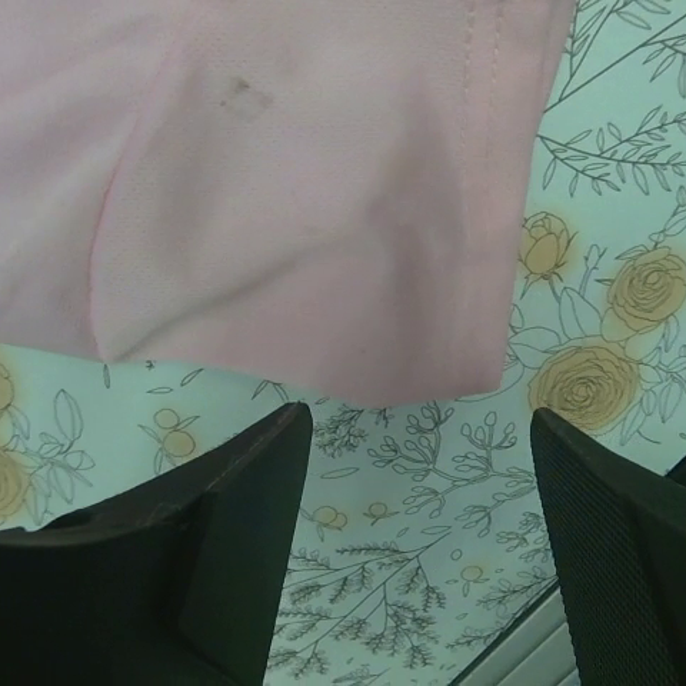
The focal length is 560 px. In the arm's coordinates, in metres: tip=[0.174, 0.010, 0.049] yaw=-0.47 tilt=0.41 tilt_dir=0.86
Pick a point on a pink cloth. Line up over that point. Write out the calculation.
Pink cloth: at (272, 189)
Going straight down, the gripper lands at: (408, 363)
Error right in the picture ≈ -0.037 m
Error up in the picture ≈ 0.053 m
Picture right, in the arm's axes = (cos(yaw), sin(yaw)) = (cos(-0.47), sin(-0.47)) = (0.892, -0.453)
Picture up, in the arm's axes = (-sin(yaw), cos(yaw)) = (0.453, 0.892)
Move = error right × picture right + error up × picture up = -0.037 × (0.892, -0.453) + 0.053 × (0.453, 0.892) = (-0.009, 0.064) m
New position = tip + move = (0.174, 0.010) + (-0.009, 0.064) = (0.165, 0.074) m
Distance to move = √((-0.009)² + 0.064²) = 0.065 m
Lined up already (within 0.02 m)? 0.065 ≥ 0.02, so no
